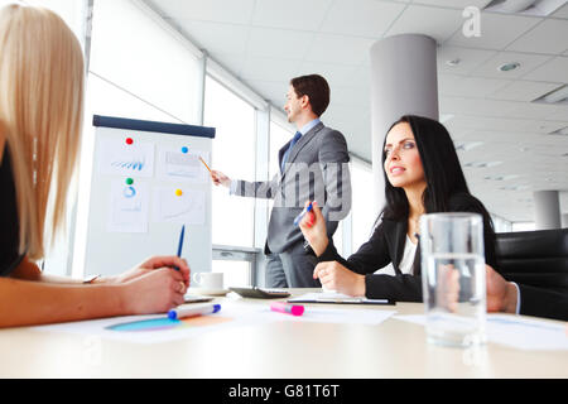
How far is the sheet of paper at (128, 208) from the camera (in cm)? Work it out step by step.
Endpoints: (128, 178), (128, 233)
Physical span: about 28.3 cm
Apparent span = 233 - 178 = 55 px
Focal length: about 410 px
Distance = focal length * physical span / apparent span = 410 * 28.3 / 55 = 211.0 cm
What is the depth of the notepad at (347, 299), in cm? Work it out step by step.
Endpoints: (288, 299), (394, 301)
Physical span: about 27.7 cm
Apparent span = sqrt((394 - 288)^2 + (301 - 299)^2) = 106 px
Distance = focal length * physical span / apparent span = 410 * 27.7 / 106 = 107.1 cm
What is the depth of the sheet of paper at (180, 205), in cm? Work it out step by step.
Endpoints: (153, 205), (207, 205)
Physical span: about 29.5 cm
Apparent span = 207 - 153 = 54 px
Distance = focal length * physical span / apparent span = 410 * 29.5 / 54 = 224.0 cm
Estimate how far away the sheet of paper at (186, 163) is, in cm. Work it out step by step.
Endpoints: (159, 165), (207, 170)
Physical span: about 27.0 cm
Apparent span = sqrt((207 - 159)^2 + (170 - 165)^2) = 48 px
Distance = focal length * physical span / apparent span = 410 * 27.0 / 48 = 230.6 cm
